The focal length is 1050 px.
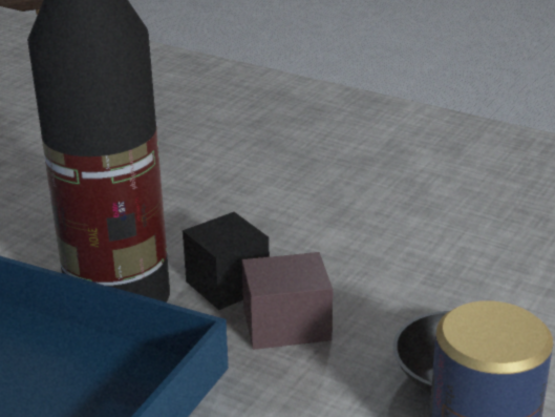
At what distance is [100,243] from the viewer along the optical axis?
820mm

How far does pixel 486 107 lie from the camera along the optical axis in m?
2.822

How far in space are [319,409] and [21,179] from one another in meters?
0.462

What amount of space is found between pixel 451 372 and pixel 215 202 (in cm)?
42.9

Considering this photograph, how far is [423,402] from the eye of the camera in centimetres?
77.2

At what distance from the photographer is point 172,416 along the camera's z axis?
2.425ft

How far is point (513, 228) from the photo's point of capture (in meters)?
0.982

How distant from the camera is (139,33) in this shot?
2.519 ft

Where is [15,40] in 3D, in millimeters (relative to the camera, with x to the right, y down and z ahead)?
(-349, -223, 1413)

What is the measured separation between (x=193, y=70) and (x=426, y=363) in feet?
2.062

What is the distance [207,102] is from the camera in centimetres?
123.5

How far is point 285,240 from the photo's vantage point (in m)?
0.970

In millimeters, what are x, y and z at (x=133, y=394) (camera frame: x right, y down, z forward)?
(-107, 138, 781)
